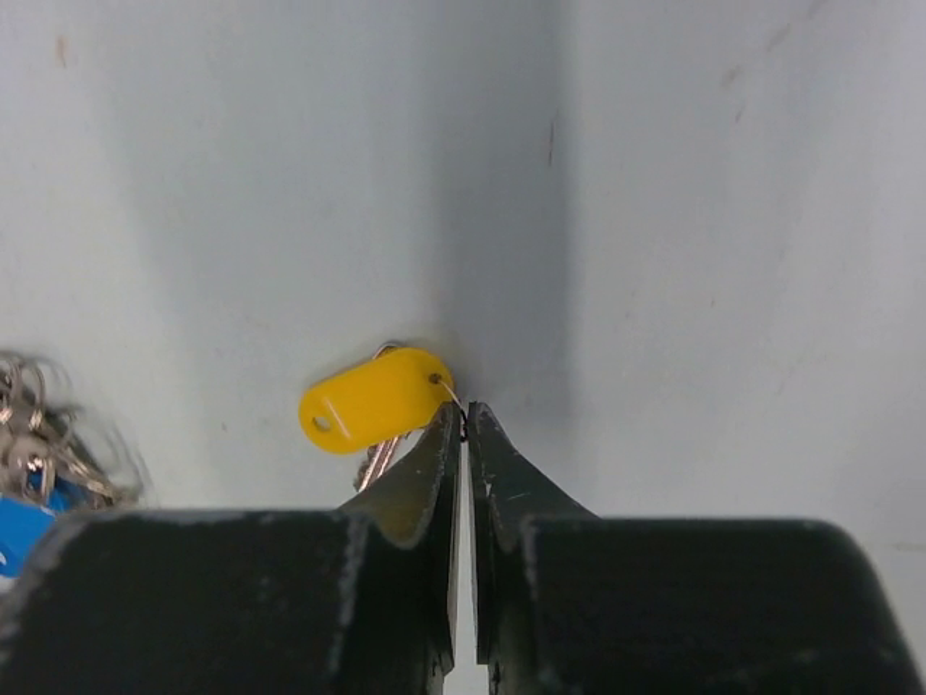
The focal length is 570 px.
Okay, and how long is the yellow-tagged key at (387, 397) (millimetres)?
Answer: 46 millimetres
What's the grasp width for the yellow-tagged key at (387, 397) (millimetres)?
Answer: 22 millimetres
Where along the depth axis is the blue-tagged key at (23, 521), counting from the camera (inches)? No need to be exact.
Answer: 8 inches
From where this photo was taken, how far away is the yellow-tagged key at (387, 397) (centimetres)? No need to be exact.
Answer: 16 centimetres
